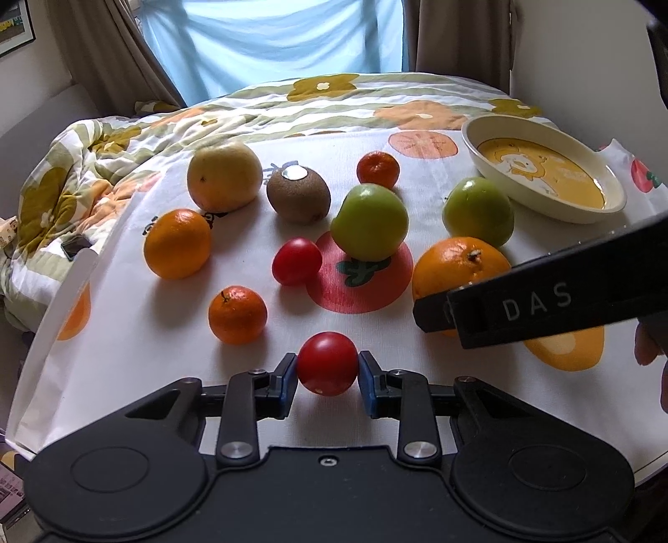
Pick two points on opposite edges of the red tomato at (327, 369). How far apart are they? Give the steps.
Actual size ≈ 3.0 cm
Endpoints: (327, 331), (327, 396)
Size in pixels = 396 - 331 = 65 px
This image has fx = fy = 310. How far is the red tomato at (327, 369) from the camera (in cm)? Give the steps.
Distance = focal length * actual size / size in pixels = 310 * 3.0 / 65 = 14.3 cm
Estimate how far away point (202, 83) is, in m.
1.296
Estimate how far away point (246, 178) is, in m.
0.261
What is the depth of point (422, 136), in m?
0.341
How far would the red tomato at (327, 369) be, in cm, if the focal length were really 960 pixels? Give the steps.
Distance = focal length * actual size / size in pixels = 960 * 3.0 / 65 = 44.3 cm
